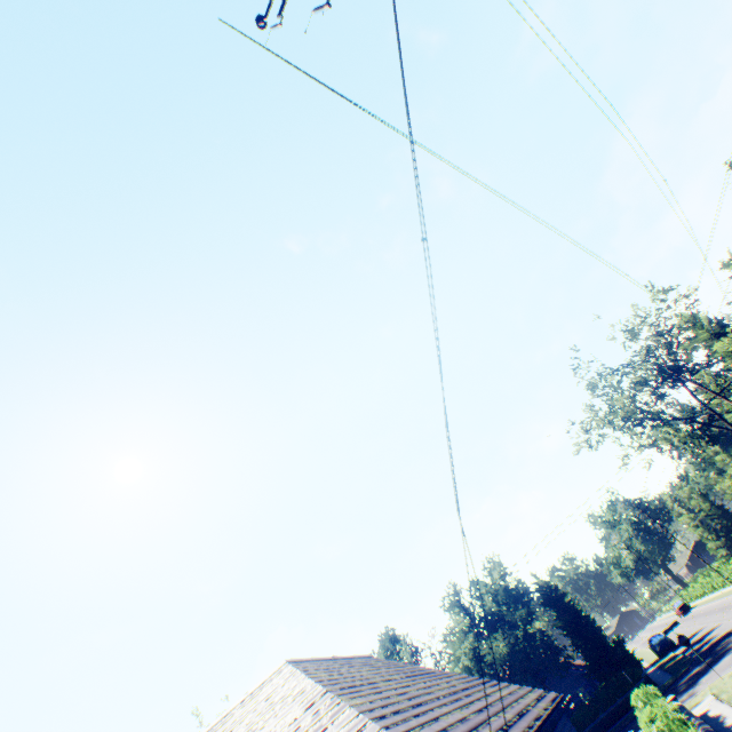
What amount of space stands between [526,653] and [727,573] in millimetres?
29107

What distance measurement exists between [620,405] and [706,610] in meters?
28.9

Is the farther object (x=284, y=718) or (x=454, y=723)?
(x=284, y=718)

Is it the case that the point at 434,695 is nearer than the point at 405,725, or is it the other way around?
the point at 405,725

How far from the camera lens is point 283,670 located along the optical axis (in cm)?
1030

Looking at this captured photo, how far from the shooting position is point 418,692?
8.84 metres

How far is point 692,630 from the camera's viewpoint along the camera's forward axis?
38.0m

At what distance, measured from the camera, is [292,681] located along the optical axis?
9.37 m

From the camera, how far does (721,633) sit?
26984mm

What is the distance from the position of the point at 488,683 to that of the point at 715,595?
58.5m

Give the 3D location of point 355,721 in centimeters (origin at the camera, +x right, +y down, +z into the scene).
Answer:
(-19, 619, 638)

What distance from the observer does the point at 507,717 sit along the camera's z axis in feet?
24.8

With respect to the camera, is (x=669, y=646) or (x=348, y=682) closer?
(x=348, y=682)

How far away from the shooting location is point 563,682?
118ft

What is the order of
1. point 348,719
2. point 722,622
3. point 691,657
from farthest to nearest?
point 722,622, point 691,657, point 348,719

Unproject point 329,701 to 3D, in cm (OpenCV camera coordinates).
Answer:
(-73, 680, 741)

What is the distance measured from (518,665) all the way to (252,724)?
3327 cm

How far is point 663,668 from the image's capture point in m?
31.2

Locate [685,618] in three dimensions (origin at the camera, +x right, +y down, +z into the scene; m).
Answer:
(45.86, 36.18, 52.50)

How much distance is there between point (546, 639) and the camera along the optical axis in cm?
3045

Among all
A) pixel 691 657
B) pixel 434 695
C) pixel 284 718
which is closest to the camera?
pixel 284 718

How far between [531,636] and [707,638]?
1369cm

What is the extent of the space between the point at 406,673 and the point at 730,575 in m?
55.2
